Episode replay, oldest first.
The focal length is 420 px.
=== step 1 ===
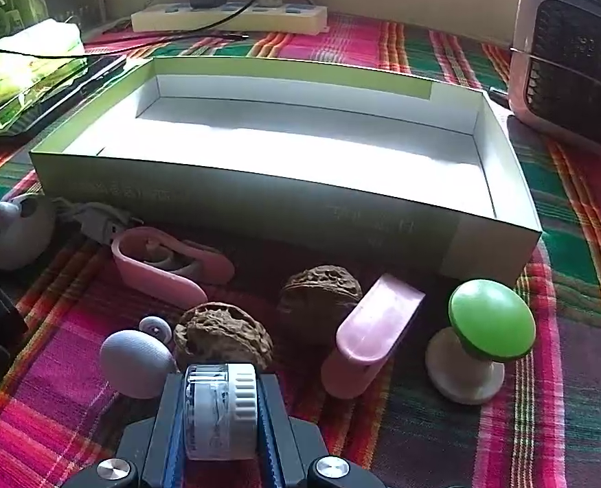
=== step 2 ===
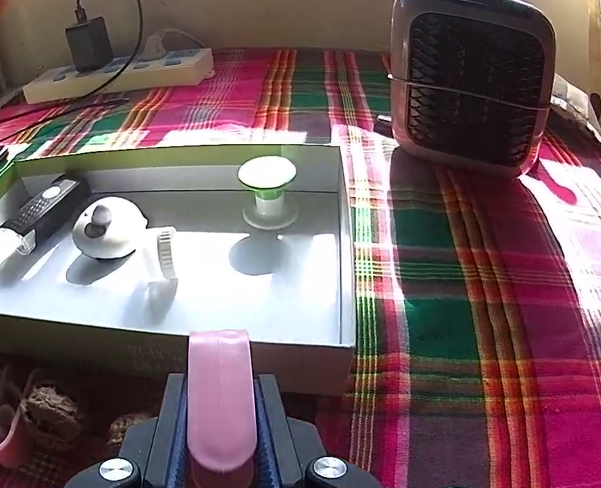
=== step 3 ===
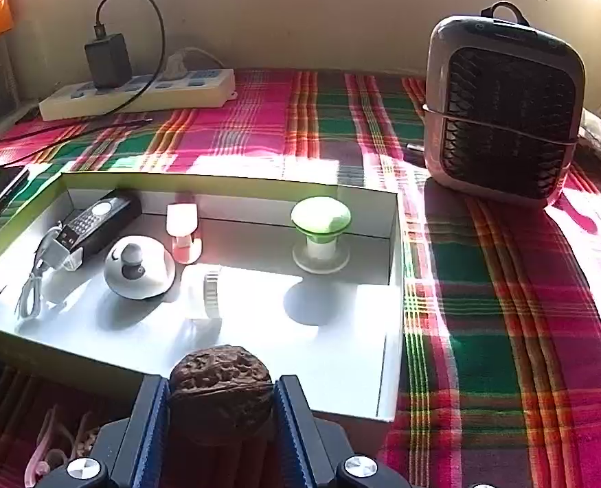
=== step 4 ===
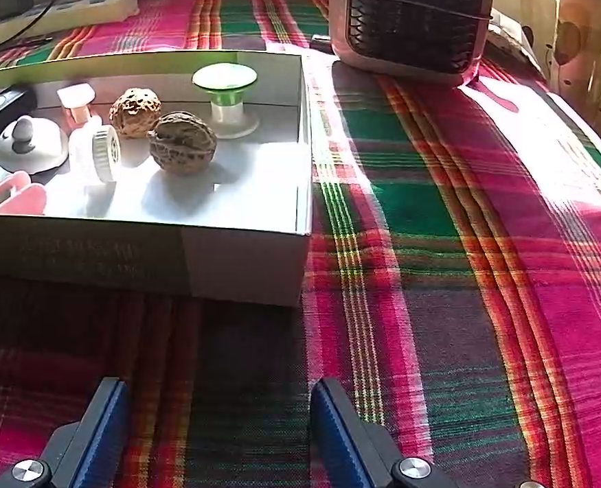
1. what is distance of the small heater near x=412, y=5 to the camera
10.0 inches
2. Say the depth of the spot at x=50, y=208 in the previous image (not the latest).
10.5 inches
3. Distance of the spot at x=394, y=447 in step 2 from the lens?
6.0 inches
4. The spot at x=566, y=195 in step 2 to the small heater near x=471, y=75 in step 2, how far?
5.0 inches
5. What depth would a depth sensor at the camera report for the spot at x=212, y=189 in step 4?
7.4 inches
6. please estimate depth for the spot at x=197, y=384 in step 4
4.9 inches
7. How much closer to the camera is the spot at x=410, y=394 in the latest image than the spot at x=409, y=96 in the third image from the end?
5.9 inches
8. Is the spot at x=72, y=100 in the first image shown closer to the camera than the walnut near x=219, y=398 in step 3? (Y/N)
N
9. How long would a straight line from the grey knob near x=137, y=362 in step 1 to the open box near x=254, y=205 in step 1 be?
3.2 inches
